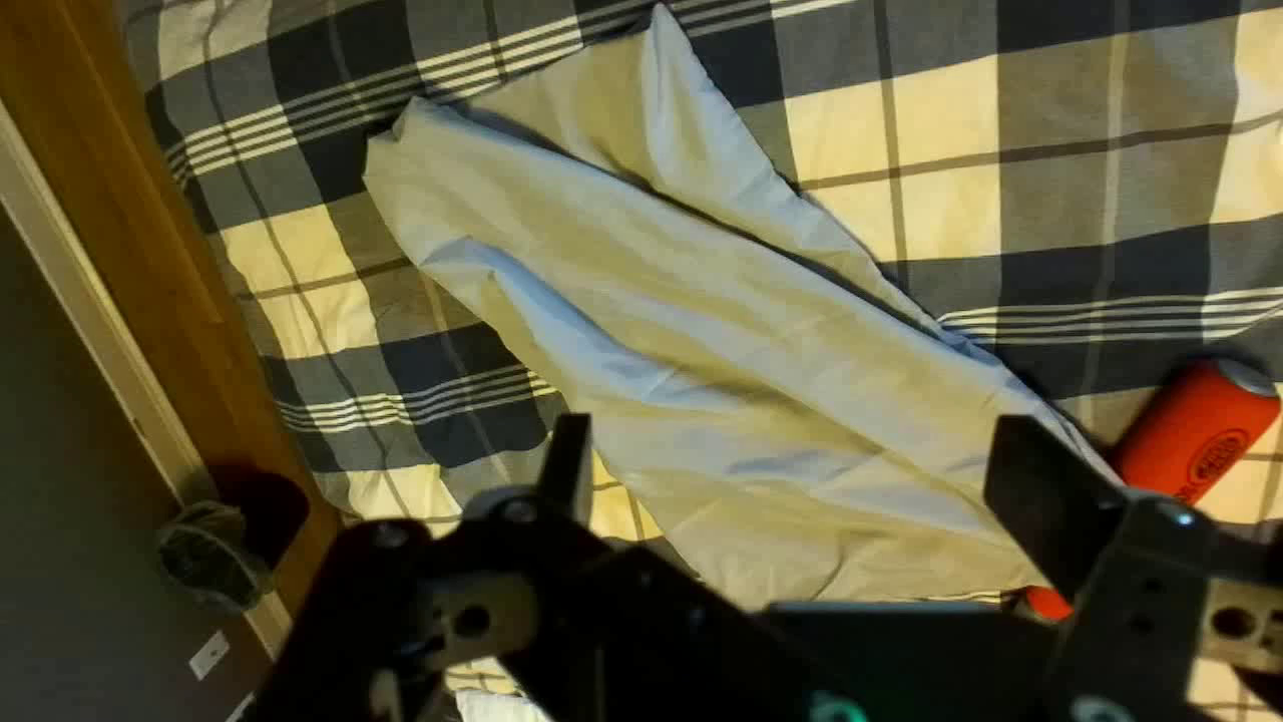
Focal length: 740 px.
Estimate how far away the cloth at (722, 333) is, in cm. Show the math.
Actual span: about 68.7 cm
Edge pixels: (489, 92), (972, 591)
Span in the image = sqrt((972 - 489)^2 + (591 - 92)^2) = 694 px
Depth = focal length * actual span / span in the image = 740 * 68.7 / 694 = 73.3 cm
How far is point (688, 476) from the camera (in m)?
0.753
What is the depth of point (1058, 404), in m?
0.667
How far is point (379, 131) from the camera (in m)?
0.693
